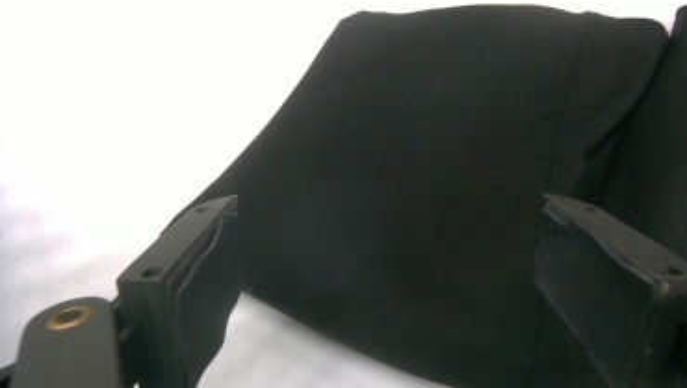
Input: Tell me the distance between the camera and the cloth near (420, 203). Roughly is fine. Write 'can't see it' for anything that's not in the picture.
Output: 15 cm.
